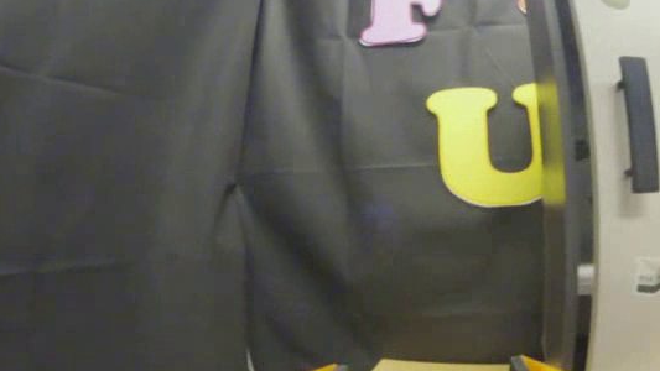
Now find how far the spot at (578, 126) is from the cabinet at pixel (562, 140). Tell me briefly.

Roughly 3.1 cm in a straight line.

How much farther away does the spot at (356, 340) sit than the spot at (578, 126)? Tell me briefly.

About 63.1 cm.

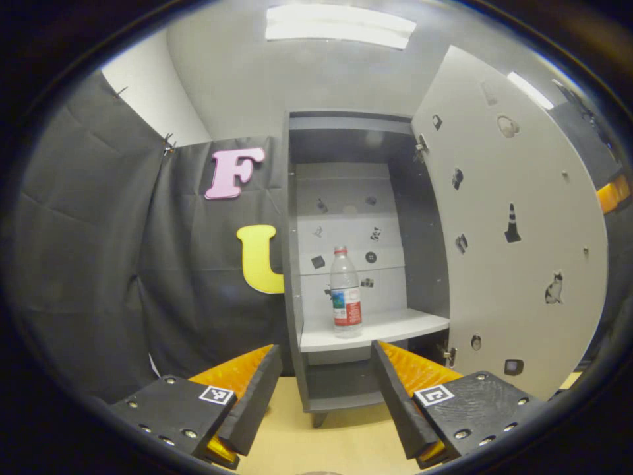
Now find how far the spot at (304, 301) is from the shelf at pixel (386, 328). Tell me briefly.

Roughly 30.0 cm in a straight line.

How much farther away does the spot at (304, 301) sit than the spot at (227, 365)? Tell me briefly.

About 58.2 cm.

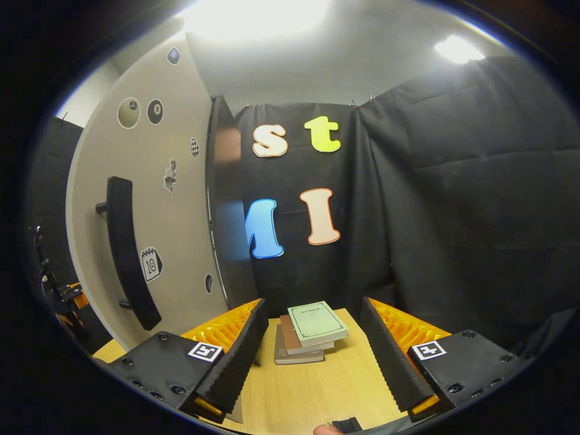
Now find how far the spot at (432, 330) is from the spot at (374, 164). Tell me briefly.

Roughly 98.6 cm in a straight line.

How much farther away does the spot at (374, 164) sit than the spot at (432, 330)? Tell me briefly.

About 83.1 cm.

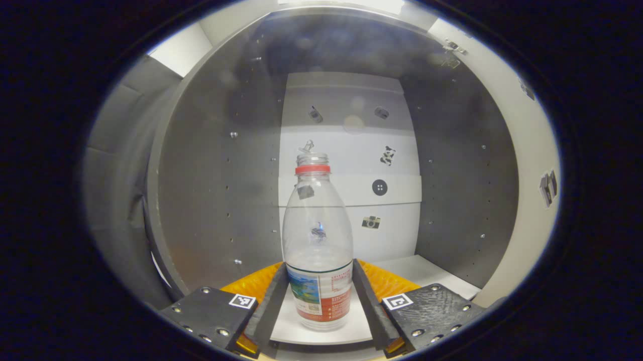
Now find how far the white back panel at pixel (349, 165) is from the bottle at pixel (317, 240). Tell me briefly.

Roughly 30.2 cm in a straight line.

How much farther away does the spot at (292, 74) sit than the bottle at pixel (317, 240)? Tell me briefly.

About 31.5 cm.

